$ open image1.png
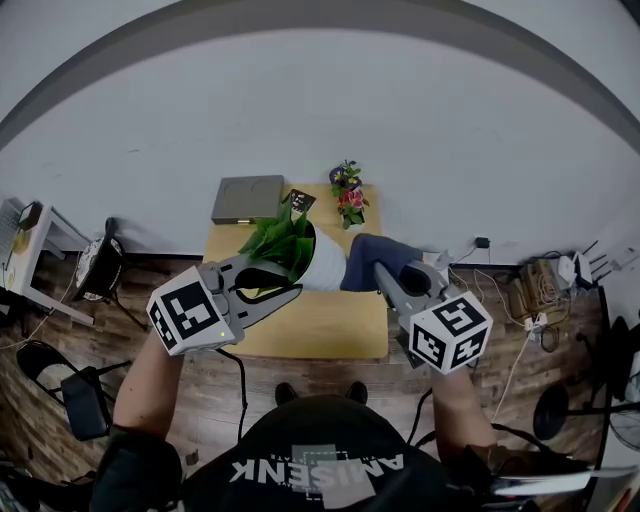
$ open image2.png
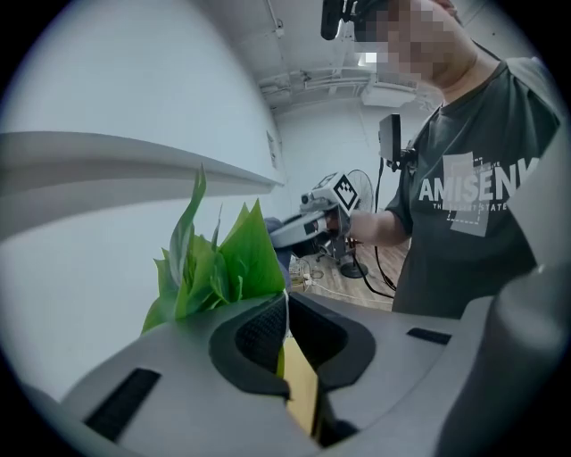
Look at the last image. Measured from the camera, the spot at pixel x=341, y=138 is 222 centimetres away.
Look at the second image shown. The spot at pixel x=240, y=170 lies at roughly 91 centimetres from the camera.
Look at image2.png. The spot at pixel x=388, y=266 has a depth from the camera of 185 centimetres.
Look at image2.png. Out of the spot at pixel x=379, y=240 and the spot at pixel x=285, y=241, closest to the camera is the spot at pixel x=285, y=241.
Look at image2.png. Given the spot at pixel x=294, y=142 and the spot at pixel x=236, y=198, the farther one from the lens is the spot at pixel x=294, y=142.
